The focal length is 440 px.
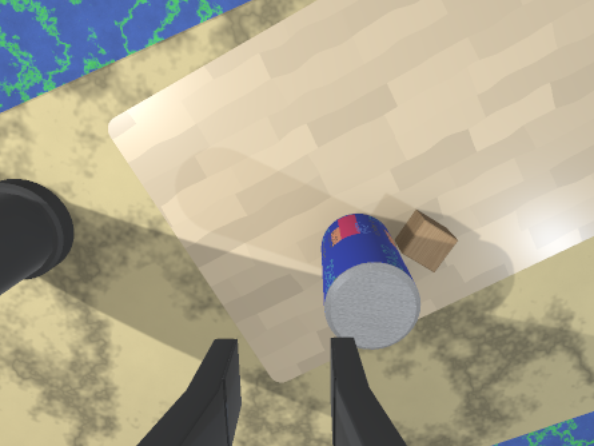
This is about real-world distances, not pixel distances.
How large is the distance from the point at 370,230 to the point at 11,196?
0.299m

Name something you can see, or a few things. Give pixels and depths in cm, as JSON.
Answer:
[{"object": "block", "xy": [425, 241], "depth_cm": 36.9}, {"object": "can", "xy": [366, 283], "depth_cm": 28.8}]

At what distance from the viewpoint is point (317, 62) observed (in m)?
0.361

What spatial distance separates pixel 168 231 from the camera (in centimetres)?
41.3

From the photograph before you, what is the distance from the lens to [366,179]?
0.390 metres

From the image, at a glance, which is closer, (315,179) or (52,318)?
(315,179)

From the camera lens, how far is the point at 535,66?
0.354 m

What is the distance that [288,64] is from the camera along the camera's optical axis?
362 millimetres

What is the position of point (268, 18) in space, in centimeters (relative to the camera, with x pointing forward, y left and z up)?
(35.3, 2.2, 16.8)

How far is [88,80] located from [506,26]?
35.1 centimetres

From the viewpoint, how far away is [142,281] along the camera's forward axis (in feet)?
1.410

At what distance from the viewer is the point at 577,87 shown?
358 millimetres

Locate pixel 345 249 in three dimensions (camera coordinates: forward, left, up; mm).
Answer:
(325, -36, -19)

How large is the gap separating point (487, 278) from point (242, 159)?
0.260 metres

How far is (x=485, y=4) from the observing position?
34.2cm

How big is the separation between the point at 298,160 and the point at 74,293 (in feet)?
0.826
